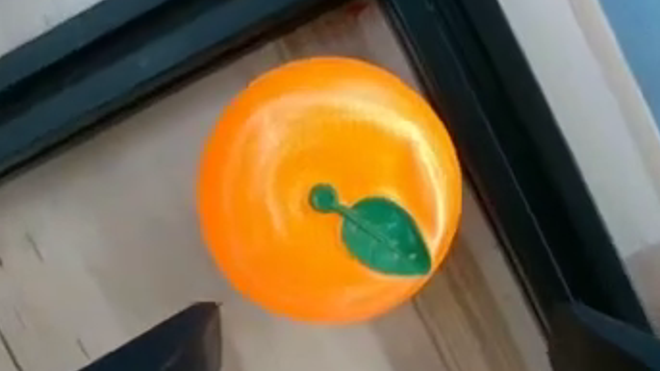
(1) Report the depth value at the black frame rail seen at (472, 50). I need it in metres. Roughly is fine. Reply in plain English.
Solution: Measured from the camera, the black frame rail seen at (472, 50) is 0.13m away.
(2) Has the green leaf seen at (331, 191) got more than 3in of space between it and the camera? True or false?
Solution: True.
